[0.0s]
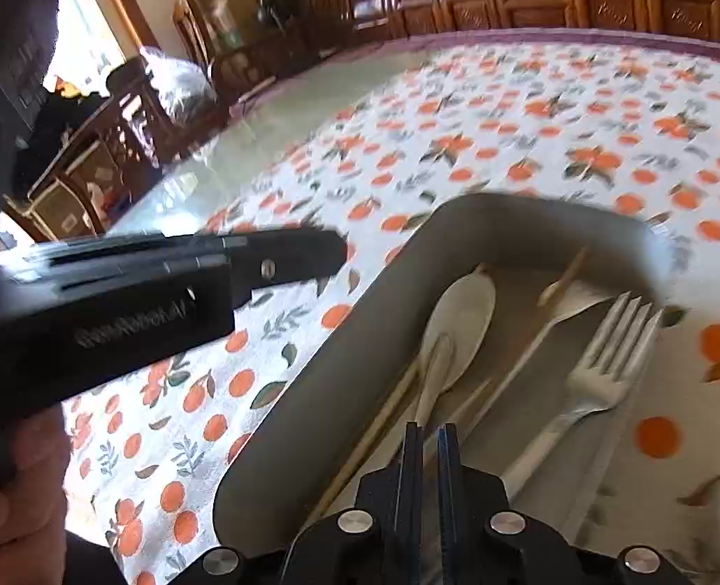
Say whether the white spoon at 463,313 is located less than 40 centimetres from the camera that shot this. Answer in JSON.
{"result": true}

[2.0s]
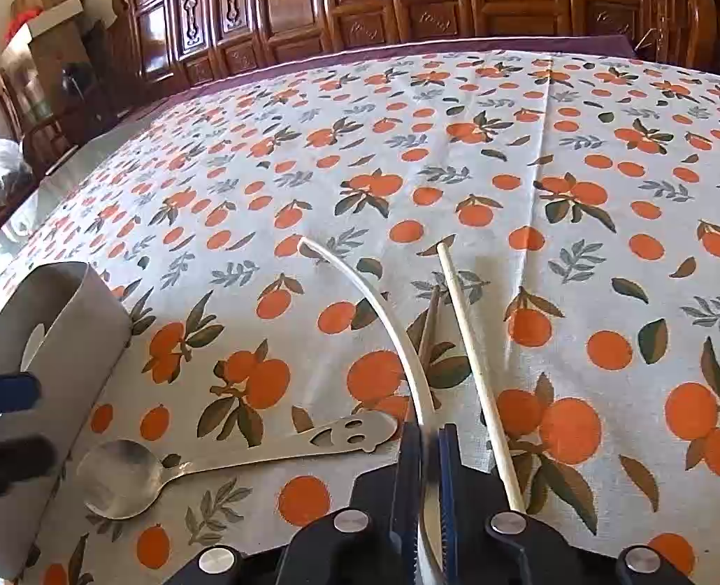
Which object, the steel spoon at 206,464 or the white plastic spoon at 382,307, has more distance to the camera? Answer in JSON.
{"result": "white plastic spoon"}

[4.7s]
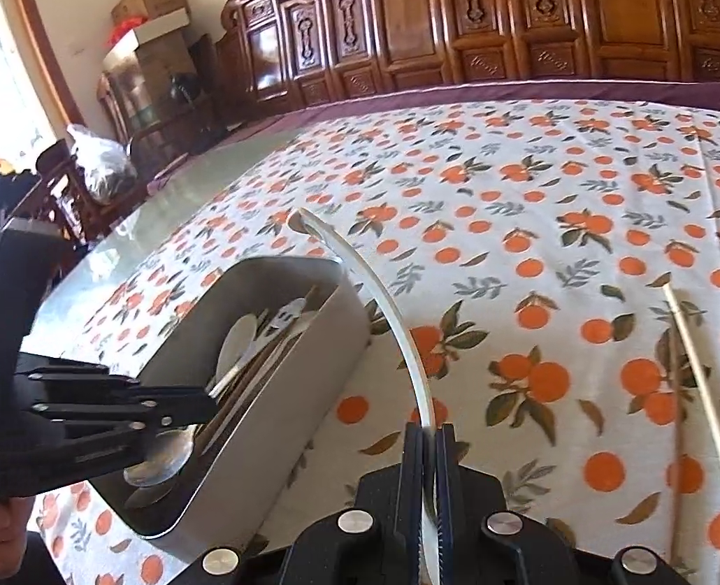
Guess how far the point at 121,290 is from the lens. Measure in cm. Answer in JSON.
{"result_cm": 56.1}

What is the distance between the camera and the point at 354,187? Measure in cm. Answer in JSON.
{"result_cm": 51.3}

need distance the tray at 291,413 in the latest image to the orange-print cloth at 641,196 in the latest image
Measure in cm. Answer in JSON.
{"result_cm": 34.0}

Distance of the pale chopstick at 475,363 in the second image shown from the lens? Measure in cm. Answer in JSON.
{"result_cm": 17.7}

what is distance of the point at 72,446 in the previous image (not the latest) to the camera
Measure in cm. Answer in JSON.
{"result_cm": 21.0}

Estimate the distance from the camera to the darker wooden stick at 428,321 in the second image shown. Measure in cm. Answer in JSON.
{"result_cm": 20.1}

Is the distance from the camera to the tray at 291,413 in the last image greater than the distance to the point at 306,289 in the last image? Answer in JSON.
{"result": false}

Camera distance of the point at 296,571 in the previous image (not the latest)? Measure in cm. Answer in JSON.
{"result_cm": 6.1}

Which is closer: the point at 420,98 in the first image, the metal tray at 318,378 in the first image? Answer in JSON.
{"result": "metal tray at 318,378 in the first image"}

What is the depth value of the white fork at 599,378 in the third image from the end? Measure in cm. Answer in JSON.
{"result_cm": 17.2}

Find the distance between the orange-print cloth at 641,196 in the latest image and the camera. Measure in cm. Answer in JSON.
{"result_cm": 32.0}

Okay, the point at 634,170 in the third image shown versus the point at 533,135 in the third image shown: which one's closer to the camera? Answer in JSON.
{"result": "point at 634,170 in the third image shown"}

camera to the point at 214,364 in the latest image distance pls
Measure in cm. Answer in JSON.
{"result_cm": 32.8}

